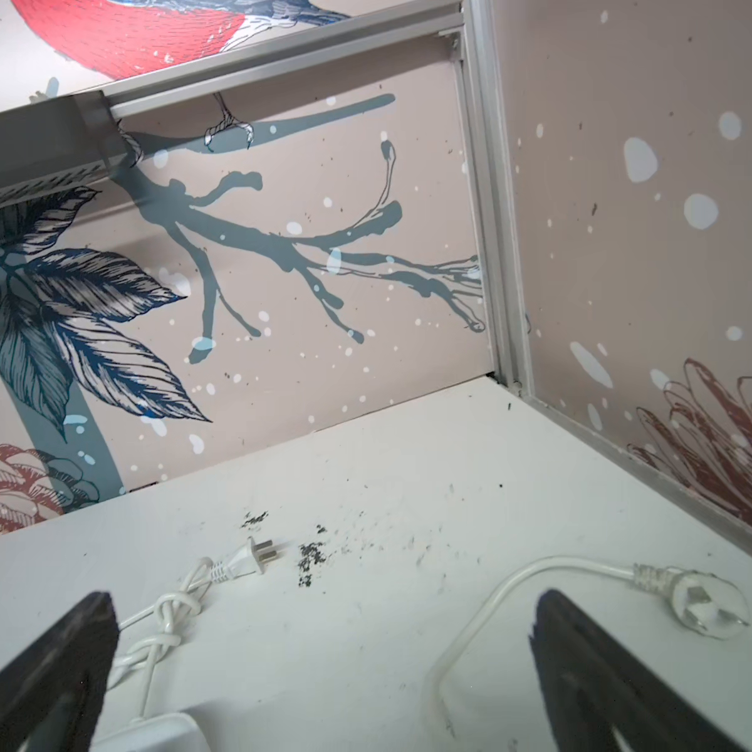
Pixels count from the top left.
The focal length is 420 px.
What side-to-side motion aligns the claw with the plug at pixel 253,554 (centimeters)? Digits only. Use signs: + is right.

-5.9

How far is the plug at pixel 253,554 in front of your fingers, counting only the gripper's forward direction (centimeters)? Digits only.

20.0

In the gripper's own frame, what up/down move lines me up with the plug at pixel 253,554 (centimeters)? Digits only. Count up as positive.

-21.4

